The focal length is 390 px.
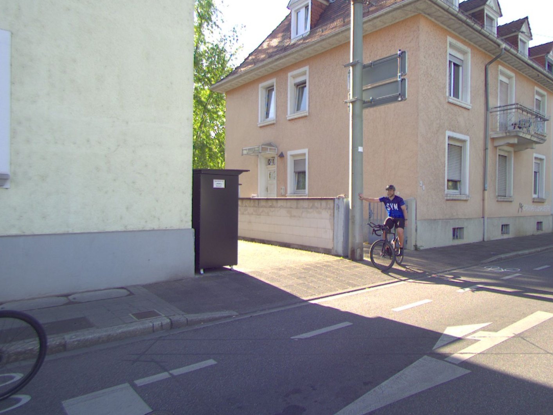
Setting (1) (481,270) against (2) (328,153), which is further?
(2) (328,153)

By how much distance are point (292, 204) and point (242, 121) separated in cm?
959

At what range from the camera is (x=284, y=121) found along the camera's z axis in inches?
673

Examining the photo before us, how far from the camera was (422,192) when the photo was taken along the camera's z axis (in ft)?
39.8

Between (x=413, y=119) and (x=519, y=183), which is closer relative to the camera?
(x=413, y=119)

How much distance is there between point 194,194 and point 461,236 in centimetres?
1033

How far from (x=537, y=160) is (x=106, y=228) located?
19.7 metres

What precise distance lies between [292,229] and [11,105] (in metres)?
7.48

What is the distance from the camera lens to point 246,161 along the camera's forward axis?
1949 cm

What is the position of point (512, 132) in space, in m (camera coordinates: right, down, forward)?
(9.16, -2.80, 14.73)

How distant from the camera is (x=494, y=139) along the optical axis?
15.3 metres

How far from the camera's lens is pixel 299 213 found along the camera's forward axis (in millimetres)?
11179

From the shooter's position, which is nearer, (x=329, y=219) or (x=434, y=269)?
(x=434, y=269)

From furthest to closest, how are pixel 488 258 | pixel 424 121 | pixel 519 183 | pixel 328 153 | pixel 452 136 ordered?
1. pixel 519 183
2. pixel 328 153
3. pixel 452 136
4. pixel 424 121
5. pixel 488 258

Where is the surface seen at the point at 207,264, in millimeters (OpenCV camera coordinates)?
(-1322, 1050, 7524)

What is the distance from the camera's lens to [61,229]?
19.6 feet

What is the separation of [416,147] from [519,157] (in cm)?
804

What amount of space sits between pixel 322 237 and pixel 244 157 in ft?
33.1

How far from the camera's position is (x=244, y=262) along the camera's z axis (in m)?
8.82

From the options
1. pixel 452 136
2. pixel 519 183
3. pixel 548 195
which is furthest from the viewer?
pixel 548 195

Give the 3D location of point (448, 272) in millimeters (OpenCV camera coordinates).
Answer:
(3877, 1405, 8670)

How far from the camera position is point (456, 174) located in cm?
1384

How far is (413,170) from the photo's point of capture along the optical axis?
1211cm
